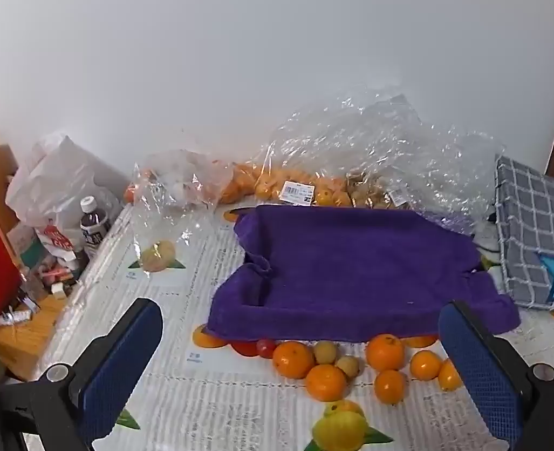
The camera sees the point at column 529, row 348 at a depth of 31.5 centimeters.
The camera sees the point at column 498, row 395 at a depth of 6.4 centimeters.
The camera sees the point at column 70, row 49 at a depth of 53.8 centimeters.
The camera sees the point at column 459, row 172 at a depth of 48.6 centimeters.
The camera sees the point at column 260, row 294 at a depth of 41.6 centimeters.
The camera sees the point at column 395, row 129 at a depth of 54.7 centimeters.
